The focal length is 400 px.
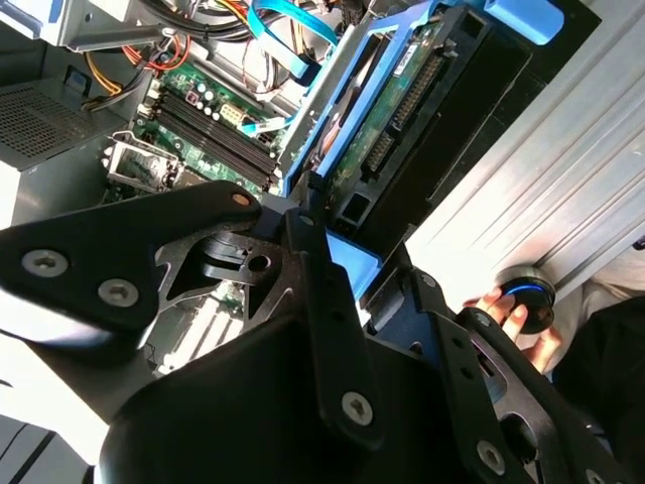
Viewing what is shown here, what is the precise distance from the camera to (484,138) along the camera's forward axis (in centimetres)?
11.9

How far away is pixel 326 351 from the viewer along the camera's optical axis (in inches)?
2.88

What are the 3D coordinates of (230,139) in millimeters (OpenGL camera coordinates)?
(-93, 103, -408)

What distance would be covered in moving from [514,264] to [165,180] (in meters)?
0.409

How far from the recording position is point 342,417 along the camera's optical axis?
0.205 feet

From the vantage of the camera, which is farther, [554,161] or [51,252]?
[554,161]

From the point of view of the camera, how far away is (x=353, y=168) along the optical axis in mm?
134

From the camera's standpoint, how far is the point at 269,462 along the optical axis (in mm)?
58

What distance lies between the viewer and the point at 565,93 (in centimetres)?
36.6

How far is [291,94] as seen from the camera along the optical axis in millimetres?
394

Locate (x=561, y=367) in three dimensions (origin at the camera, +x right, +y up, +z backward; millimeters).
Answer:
(466, -246, -764)

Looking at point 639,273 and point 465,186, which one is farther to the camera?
point 639,273

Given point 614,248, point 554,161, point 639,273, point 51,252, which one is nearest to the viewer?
point 51,252

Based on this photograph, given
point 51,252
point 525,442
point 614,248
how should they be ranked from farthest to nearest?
point 614,248, point 525,442, point 51,252

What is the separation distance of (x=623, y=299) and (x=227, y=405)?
85.0cm

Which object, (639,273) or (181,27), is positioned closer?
(181,27)

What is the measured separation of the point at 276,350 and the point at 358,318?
0.020 metres

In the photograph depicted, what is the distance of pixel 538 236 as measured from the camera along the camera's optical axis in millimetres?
438

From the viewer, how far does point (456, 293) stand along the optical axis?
1.612 ft

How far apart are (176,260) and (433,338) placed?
0.207ft

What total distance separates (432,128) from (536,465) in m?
0.090

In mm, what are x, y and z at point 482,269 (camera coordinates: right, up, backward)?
(190, -35, -469)
